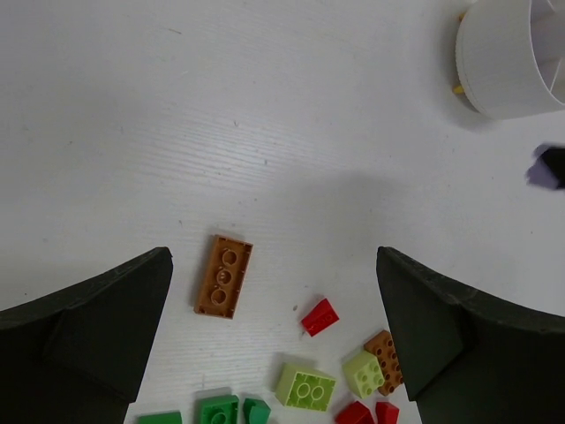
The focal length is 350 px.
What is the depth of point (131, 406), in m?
0.261
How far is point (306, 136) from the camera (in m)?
0.321
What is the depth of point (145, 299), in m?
0.124
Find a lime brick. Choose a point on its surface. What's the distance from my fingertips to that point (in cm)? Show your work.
Where the fingertips would meet: at (271, 254), depth ≈ 14.9 cm
Lime brick: at (305, 388), depth ≈ 31.0 cm
Forward = object depth - fingertip depth = 31.0 - 14.9 = 16.1 cm
Right of the fingertips ≈ 2.4 cm
Down from the fingertips ≈ 13.8 cm
Distance = sqrt(forward^2 + right^2 + down^2) = sqrt(16.1^2 + 2.4^2 + 13.8^2) = 21.3 cm
